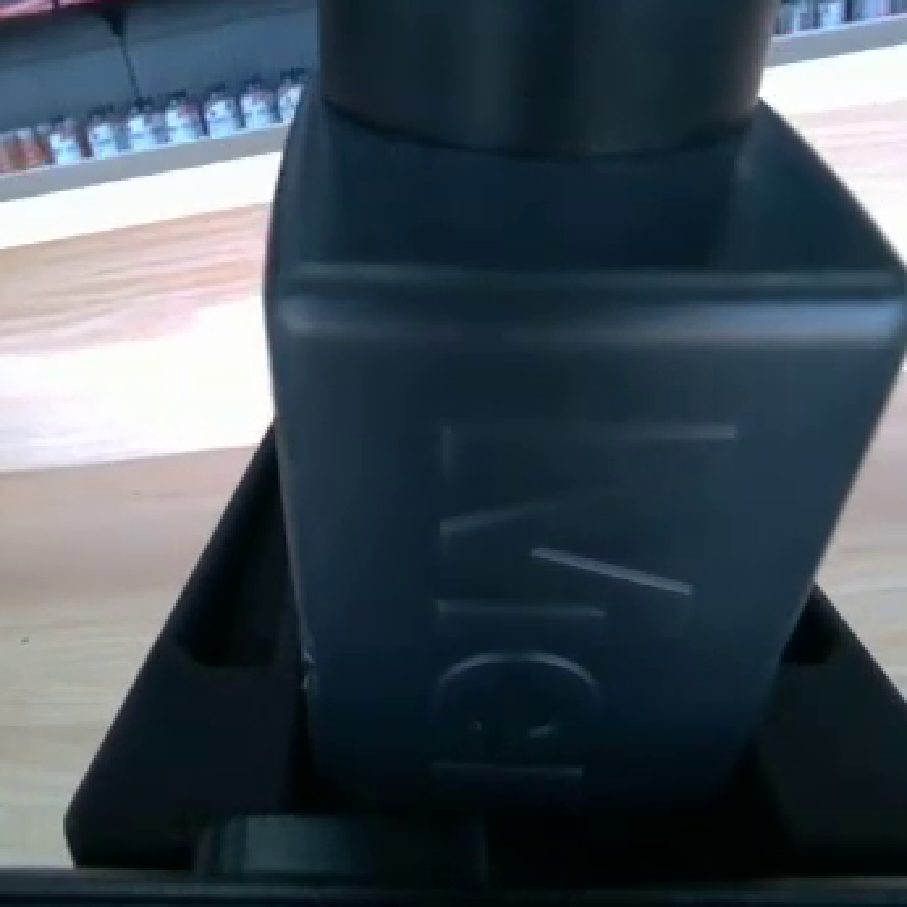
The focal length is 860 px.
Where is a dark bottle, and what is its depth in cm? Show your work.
Pixel: (591, 289)
Opposite edges: (276, 391), (889, 391)
Span in the image = 889 - 276 = 613 px
Actual span ≈ 3.7 cm
Distance = focal length · actual span / span in the image = 860 · 3.7 / 613 = 5.2 cm
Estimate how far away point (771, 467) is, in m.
0.054
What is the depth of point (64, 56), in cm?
191.2
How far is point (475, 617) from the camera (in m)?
0.062
